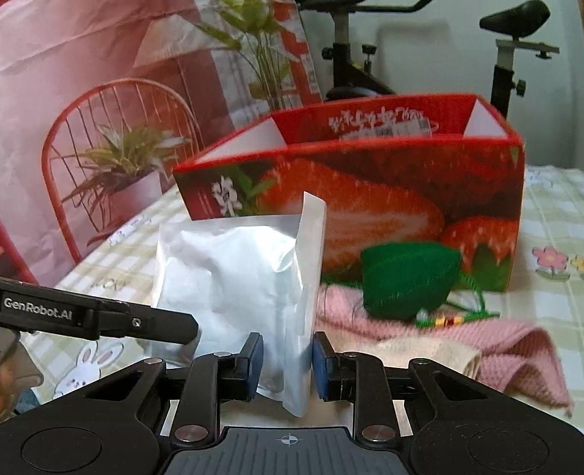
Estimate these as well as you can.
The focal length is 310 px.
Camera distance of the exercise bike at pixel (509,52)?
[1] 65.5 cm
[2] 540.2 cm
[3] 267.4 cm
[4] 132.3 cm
[1] 65.5 cm
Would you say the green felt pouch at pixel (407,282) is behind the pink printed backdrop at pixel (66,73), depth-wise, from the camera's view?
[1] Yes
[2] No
[2] No
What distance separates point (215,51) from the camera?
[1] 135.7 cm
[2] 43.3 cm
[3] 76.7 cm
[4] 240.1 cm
[3] 76.7 cm
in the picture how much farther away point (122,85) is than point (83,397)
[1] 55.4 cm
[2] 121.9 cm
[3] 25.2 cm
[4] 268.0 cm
[1] 55.4 cm
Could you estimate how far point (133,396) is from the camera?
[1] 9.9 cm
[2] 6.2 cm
[2] 6.2 cm
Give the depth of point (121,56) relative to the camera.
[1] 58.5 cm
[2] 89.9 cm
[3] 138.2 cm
[1] 58.5 cm
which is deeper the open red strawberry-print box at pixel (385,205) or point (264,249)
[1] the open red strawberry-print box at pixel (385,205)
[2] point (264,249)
[1] the open red strawberry-print box at pixel (385,205)
